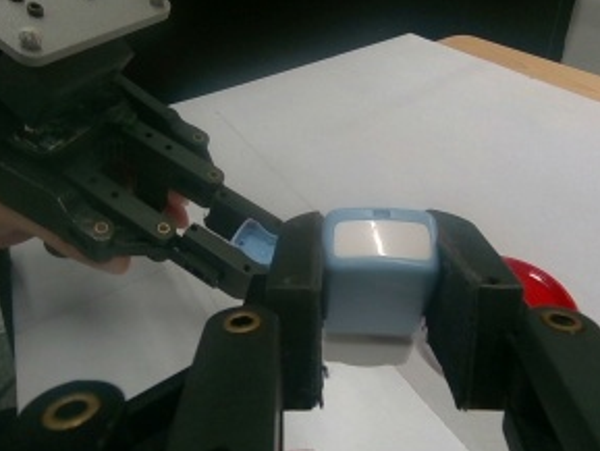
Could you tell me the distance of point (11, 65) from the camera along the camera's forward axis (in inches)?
5.98

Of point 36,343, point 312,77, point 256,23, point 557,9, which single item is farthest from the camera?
point 557,9

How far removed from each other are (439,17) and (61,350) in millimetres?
993

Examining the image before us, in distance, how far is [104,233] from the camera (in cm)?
17.1

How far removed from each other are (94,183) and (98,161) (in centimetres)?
2.2

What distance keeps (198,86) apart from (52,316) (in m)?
0.465

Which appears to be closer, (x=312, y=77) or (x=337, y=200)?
(x=337, y=200)

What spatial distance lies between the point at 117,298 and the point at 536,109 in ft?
1.257

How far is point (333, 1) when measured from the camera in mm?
777

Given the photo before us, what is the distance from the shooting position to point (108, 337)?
264 millimetres

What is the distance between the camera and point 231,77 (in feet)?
2.291

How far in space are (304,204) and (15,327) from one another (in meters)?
0.196

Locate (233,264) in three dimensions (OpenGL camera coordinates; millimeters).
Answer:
(-26, -16, -180)

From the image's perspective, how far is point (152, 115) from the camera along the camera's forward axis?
207mm

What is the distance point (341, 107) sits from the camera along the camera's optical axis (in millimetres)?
449

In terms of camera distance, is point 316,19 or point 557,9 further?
point 557,9

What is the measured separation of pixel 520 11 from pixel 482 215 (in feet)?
3.737

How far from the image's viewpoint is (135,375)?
242 mm

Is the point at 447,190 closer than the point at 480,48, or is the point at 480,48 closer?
the point at 447,190

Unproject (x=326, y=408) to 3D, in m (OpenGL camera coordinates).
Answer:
(0.013, -0.086, -0.211)

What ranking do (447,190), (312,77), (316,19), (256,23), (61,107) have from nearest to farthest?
1. (61,107)
2. (447,190)
3. (312,77)
4. (256,23)
5. (316,19)

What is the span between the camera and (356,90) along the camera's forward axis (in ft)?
1.560

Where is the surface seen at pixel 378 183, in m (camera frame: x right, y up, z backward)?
(0.061, 0.032, -0.345)
